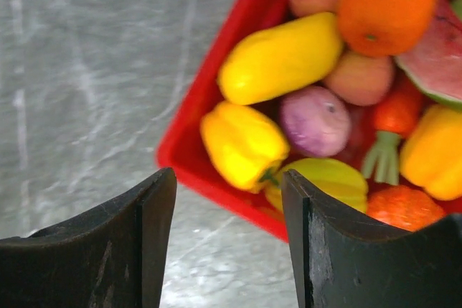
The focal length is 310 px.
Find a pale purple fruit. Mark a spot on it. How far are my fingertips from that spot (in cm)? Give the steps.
Where the fingertips would meet: pixel (227, 177), depth ~ 14.9 cm
Pale purple fruit: pixel (315, 117), depth ~ 28.1 cm
Forward = object depth - fingertip depth = 28.1 - 14.9 = 13.2 cm
Right of the fingertips ~ 7.4 cm
Down from the fingertips ~ -3.7 cm
Straight-line distance = sqrt(forward**2 + right**2 + down**2) = sqrt(13.2**2 + 7.4**2 + (-3.7)**2) = 15.6 cm
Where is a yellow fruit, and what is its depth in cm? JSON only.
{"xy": [336, 178], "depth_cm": 29.7}
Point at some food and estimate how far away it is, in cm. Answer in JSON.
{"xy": [454, 149], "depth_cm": 27.3}
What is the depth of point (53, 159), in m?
0.375
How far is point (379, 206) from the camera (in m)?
0.290
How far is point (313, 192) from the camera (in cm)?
10.7
